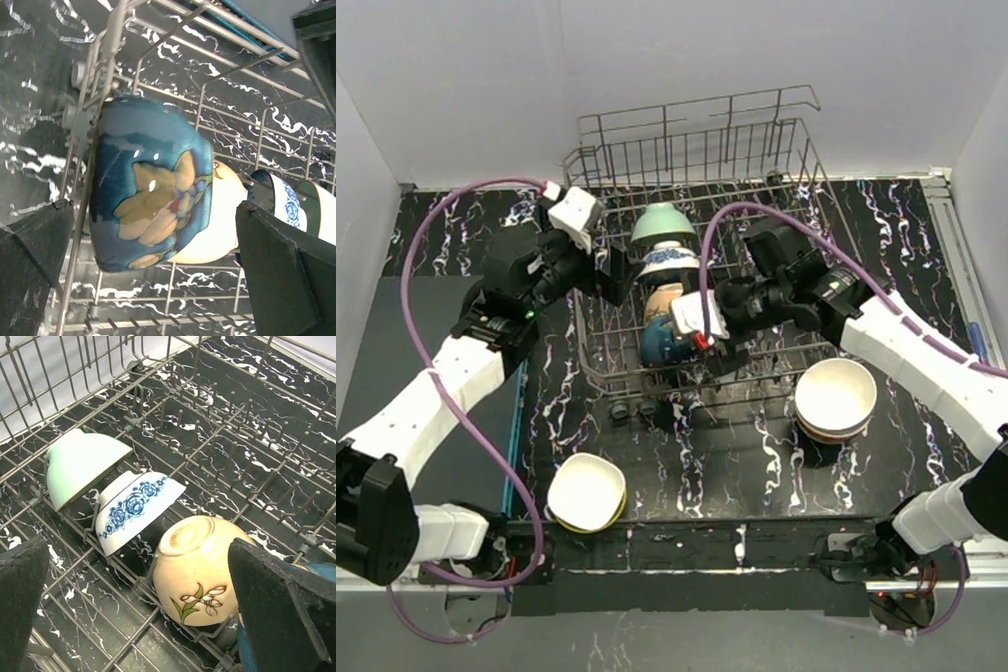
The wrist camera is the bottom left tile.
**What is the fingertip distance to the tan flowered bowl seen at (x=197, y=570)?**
5.2 inches

